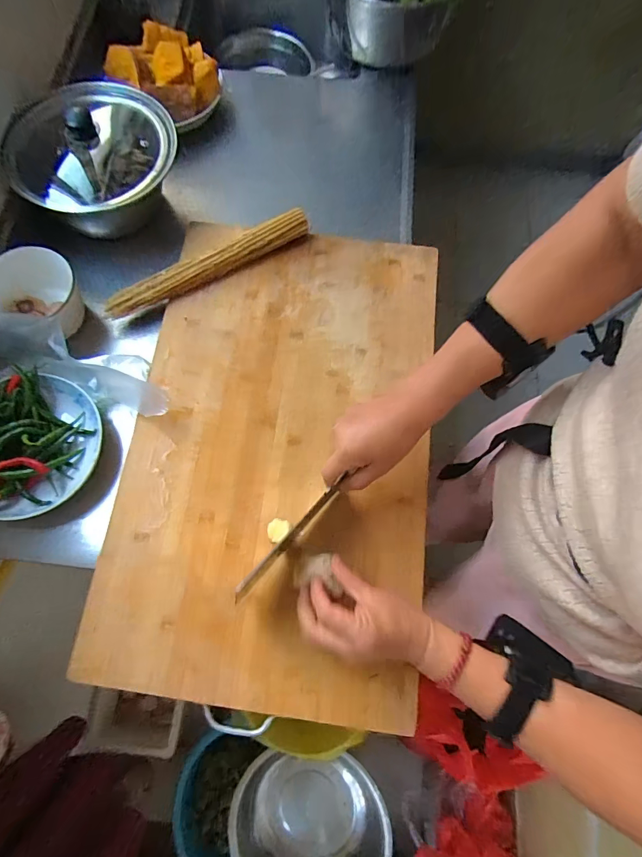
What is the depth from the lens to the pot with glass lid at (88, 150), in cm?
58.9
